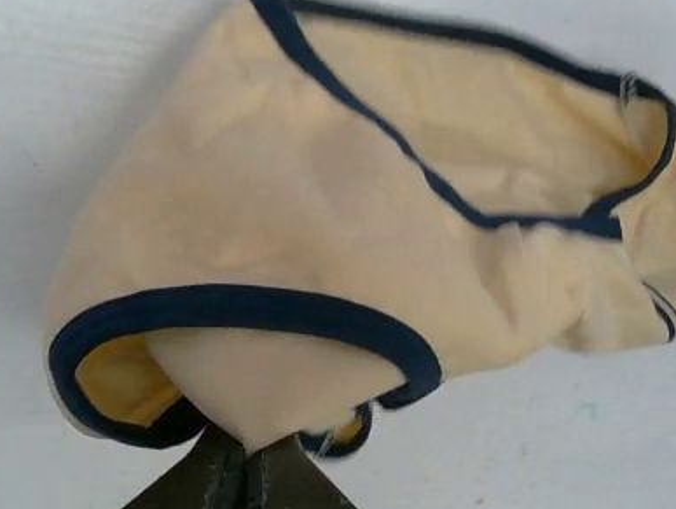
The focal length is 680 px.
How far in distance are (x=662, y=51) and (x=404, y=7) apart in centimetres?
12.4

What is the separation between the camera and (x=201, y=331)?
132mm

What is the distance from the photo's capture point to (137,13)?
8.10 inches

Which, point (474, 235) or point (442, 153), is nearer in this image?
point (474, 235)

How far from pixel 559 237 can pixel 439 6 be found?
0.09 meters

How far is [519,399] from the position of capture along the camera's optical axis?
0.30 m

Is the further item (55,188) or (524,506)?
(524,506)

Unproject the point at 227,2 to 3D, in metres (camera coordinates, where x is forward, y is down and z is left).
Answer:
(0.217, -0.079, 0.035)

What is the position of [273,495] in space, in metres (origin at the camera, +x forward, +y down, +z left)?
(0.088, 0.032, 0.009)

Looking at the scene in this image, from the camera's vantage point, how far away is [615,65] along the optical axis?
0.938ft

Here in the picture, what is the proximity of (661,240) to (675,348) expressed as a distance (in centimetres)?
9.8

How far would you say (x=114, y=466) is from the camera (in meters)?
0.23

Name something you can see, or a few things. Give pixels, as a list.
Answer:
- fabric (372, 233)

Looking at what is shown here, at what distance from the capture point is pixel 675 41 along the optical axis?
0.974 ft

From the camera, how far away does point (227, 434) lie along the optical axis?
114mm

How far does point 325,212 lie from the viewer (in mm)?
192

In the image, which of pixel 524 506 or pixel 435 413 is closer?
pixel 435 413

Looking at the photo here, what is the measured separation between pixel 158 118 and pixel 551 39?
0.16 meters
